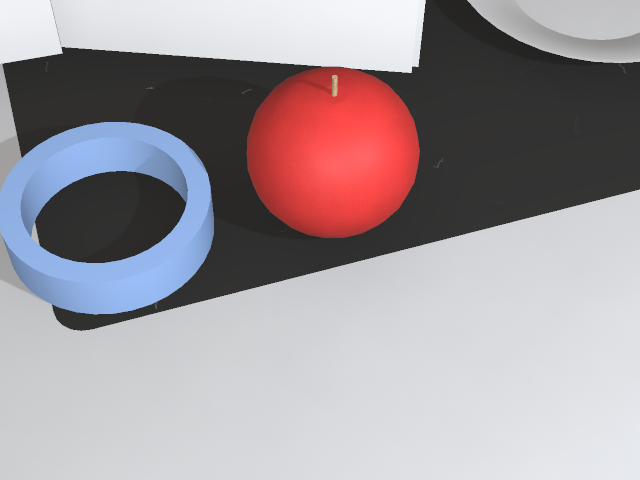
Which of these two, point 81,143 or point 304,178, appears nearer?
point 304,178

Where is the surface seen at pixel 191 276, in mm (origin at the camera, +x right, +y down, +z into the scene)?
(-59, 17, 489)

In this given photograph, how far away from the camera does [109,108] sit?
0.557m

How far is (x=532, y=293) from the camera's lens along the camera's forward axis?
486 millimetres

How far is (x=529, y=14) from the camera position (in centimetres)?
60.1

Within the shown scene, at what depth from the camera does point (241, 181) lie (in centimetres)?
52.6

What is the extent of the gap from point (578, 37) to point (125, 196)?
264 mm

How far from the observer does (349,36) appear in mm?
561

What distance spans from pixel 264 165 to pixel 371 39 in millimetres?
131

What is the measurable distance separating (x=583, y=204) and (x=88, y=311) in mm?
241

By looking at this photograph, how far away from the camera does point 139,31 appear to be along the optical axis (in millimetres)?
572

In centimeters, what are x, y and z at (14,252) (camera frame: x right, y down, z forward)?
(-13.4, 0.5, 46.7)

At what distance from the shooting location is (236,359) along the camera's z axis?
1.517 feet

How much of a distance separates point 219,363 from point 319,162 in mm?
97

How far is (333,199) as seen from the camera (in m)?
0.457

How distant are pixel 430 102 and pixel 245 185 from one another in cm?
11.2

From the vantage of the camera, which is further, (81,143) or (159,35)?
(159,35)

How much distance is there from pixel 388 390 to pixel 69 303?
14.6cm

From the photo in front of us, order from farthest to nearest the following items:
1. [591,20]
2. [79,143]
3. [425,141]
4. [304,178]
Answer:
[591,20], [425,141], [79,143], [304,178]

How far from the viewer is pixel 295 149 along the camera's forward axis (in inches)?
17.87

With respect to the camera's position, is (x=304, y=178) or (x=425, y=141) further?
(x=425, y=141)

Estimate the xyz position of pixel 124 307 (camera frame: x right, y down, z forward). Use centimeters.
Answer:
(-8.7, 3.0, 47.5)

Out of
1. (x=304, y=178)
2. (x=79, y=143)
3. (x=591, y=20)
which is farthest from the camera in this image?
(x=591, y=20)
